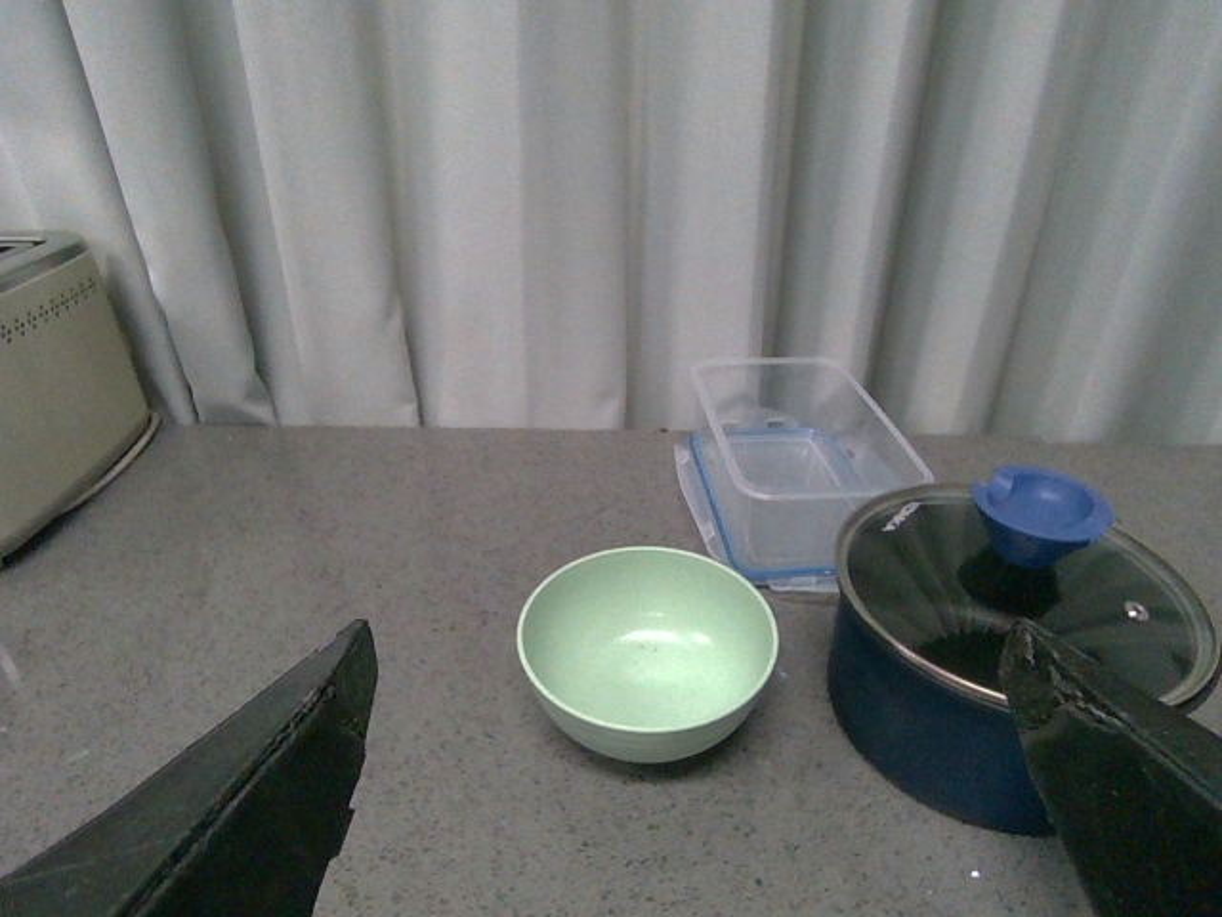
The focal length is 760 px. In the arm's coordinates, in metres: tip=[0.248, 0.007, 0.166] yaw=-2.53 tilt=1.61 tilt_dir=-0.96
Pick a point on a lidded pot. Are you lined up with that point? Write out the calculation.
Lidded pot: at (917, 707)
Where the gripper would land if it went straight down: below the image
Offset right in the image ≈ 0.126 m
Offset up in the image ≈ 0.177 m
Image right, in the arm's axes = (cos(yaw), sin(yaw)) = (cos(-2.53), sin(-2.53)) = (-0.819, -0.574)
Image up, in the arm's axes = (-sin(yaw), cos(yaw)) = (0.574, -0.819)
Move = offset right × image right + offset up × image up = 0.126 × (-0.819, -0.574) + 0.177 × (0.574, -0.819) = (-0.002, -0.217) m
New position = tip + move = (0.248, 0.007) + (-0.002, -0.217) = (0.246, -0.210) m
Length of the move = √((-0.002)² + (-0.217)²) = 0.217 m
Lined up (within 0.02 m)? 0.217 ≥ 0.02, so no
